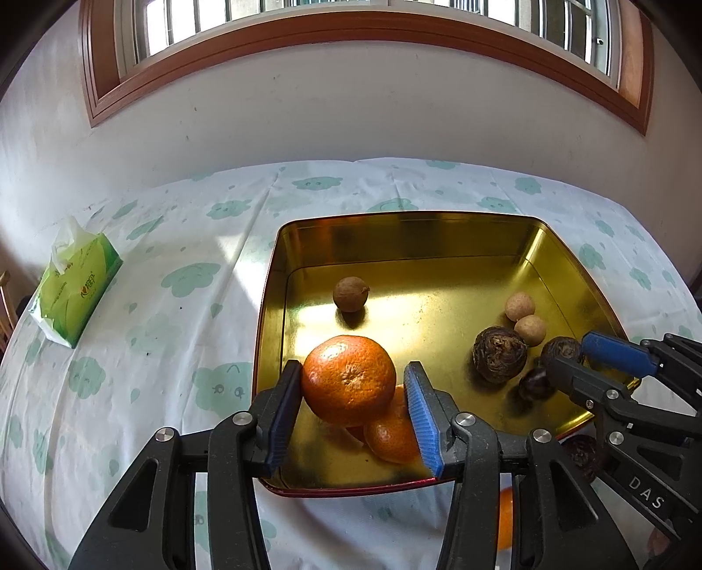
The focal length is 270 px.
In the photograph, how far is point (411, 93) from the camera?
1.328 ft

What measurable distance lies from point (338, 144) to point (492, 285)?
437 millimetres

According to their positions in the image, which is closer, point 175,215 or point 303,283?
point 303,283

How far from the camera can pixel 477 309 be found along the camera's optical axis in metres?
0.199

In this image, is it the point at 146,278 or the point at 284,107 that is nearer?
the point at 146,278

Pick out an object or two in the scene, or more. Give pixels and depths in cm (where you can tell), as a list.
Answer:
- green tissue pack [74,285]
- orange [504,517]
- brown longan [349,293]: 18.5 cm
- gold tin tray [438,239]: 22.1 cm

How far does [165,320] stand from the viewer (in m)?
0.197

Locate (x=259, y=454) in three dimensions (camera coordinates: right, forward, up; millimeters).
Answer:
(-27, 64, -45)

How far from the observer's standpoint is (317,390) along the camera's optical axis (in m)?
0.102

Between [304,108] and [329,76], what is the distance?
0.273ft

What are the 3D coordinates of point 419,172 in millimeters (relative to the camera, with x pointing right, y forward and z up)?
(99, 367, 188)

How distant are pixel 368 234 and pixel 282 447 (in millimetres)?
171

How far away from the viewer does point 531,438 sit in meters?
0.061

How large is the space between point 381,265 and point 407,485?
0.587ft

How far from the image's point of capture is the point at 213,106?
1.349 feet

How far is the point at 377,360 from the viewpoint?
10.7 cm

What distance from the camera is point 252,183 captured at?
0.360 metres

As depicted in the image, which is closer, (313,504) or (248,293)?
(313,504)
